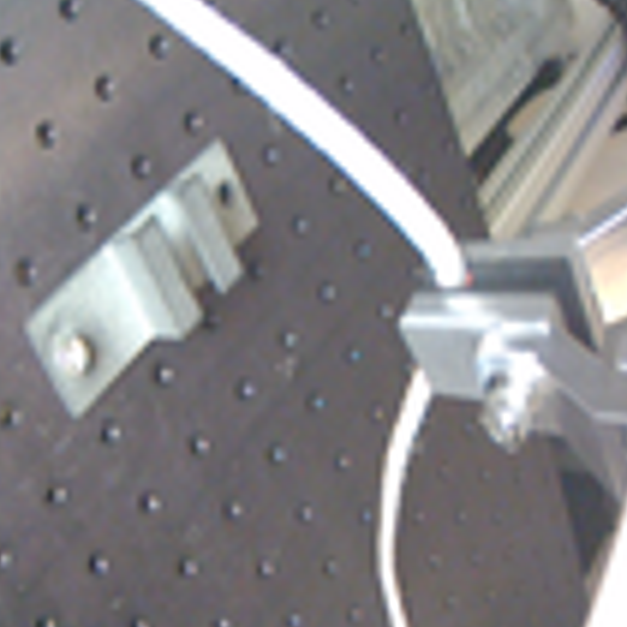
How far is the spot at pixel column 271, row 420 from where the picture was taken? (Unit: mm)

249 millimeters

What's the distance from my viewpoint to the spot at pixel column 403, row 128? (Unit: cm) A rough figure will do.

30 centimeters

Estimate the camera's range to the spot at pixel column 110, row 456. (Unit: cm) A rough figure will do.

21 centimeters

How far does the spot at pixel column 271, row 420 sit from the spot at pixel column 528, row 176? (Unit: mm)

267 millimeters

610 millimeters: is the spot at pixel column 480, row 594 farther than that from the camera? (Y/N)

N

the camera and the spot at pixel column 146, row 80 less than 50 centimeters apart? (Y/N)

Y

